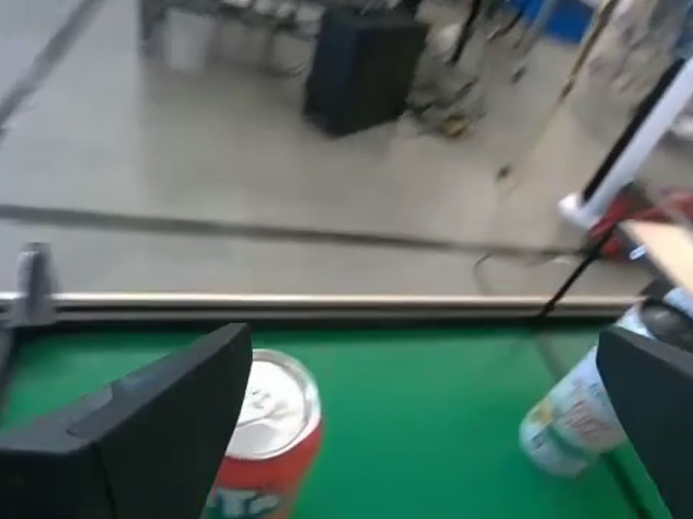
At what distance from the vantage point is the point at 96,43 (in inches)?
97.92

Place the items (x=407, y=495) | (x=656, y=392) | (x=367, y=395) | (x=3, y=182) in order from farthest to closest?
(x=3, y=182), (x=367, y=395), (x=407, y=495), (x=656, y=392)

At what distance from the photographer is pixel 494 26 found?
3206 mm

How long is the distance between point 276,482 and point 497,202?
2215mm

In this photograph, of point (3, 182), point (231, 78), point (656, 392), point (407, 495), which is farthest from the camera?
point (231, 78)

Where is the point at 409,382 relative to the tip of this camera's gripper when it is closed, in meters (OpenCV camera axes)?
(0.034, 0.083, 0.279)

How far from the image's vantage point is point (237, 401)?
10.0cm

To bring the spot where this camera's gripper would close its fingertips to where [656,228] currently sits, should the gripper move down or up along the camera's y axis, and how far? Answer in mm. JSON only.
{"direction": "up", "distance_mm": 47}

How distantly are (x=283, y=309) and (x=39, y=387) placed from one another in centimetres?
17.7

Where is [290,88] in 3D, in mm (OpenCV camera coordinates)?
(-305, -951, 2634)

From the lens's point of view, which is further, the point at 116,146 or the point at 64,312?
the point at 116,146

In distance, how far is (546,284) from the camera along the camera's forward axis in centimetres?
187.3

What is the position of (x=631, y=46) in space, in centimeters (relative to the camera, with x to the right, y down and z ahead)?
(228.9, -171.4, 356.7)

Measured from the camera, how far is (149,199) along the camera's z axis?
1.713 meters

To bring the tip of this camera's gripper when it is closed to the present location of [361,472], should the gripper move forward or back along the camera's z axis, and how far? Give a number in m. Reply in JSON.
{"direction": "forward", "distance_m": 0.216}

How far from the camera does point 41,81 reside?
212.2cm

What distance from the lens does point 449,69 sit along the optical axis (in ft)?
10.530

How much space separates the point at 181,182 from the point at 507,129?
2056 millimetres

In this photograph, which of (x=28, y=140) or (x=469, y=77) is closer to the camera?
(x=28, y=140)

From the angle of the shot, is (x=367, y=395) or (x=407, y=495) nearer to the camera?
(x=407, y=495)

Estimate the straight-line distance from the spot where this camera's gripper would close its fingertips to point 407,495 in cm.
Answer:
25.6

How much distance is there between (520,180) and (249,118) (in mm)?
1440

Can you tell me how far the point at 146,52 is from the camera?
2561mm

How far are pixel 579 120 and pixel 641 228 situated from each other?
138.47 inches

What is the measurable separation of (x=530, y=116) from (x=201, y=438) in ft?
11.477

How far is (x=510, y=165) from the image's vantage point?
258.4 cm

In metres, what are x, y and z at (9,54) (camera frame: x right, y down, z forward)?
(-1.514, -0.928, 2.224)
